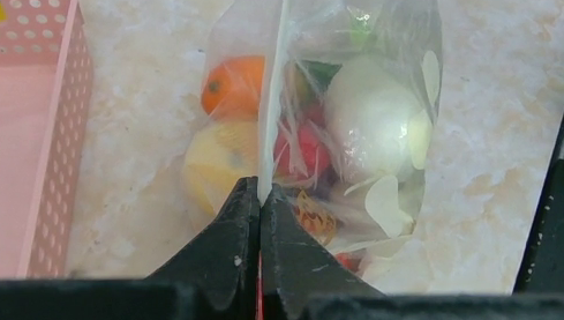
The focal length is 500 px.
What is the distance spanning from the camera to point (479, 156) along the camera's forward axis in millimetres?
405

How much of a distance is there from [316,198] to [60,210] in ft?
0.641

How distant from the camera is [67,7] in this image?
14.75 inches

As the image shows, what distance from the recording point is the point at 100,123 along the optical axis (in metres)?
0.401

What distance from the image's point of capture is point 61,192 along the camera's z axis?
33.0 cm

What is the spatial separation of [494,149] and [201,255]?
1.214 ft

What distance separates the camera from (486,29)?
48.0 centimetres

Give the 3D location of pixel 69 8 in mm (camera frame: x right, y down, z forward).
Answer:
(-155, -110, 349)

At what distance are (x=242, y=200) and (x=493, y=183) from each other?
319mm

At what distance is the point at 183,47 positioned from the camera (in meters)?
0.447

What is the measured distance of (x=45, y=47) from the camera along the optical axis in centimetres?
40.7

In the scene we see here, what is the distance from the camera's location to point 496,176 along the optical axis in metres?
0.396

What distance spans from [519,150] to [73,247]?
35.0 centimetres

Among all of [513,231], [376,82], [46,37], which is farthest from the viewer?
[46,37]

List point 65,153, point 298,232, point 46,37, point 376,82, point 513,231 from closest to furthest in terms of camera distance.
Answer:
point 298,232
point 376,82
point 65,153
point 513,231
point 46,37

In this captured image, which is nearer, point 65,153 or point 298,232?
point 298,232

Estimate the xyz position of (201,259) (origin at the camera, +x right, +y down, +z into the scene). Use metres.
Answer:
(-0.014, 0.017, 0.088)

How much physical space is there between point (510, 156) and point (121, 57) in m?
0.340

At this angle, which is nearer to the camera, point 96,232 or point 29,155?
point 96,232

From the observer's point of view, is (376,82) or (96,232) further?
(96,232)

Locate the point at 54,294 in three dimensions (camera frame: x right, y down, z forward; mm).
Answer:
(-15, 9, 34)

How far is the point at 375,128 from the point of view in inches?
8.84

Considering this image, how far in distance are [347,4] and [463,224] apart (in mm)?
208
